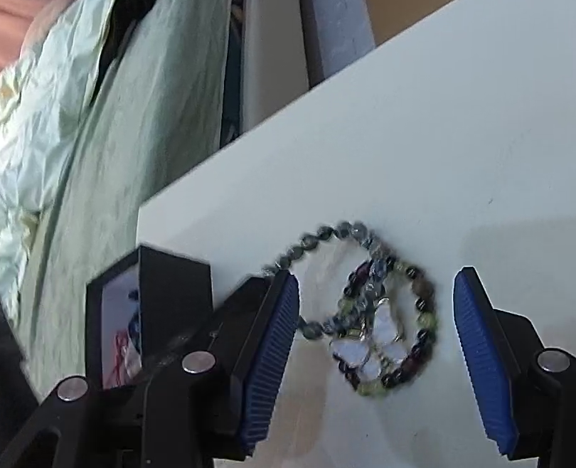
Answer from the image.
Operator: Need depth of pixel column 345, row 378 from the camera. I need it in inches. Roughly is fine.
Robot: Close to 9 inches.
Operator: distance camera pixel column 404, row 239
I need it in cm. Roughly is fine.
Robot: It's roughly 21 centimetres from the lens.
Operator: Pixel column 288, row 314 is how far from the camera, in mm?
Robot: That's 114 millimetres.
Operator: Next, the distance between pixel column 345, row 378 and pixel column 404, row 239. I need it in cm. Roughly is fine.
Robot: That's roughly 8 centimetres.
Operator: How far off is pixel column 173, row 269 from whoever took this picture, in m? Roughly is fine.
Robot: Somewhere near 0.30 metres.
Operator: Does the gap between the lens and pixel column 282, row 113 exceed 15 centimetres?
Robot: Yes.
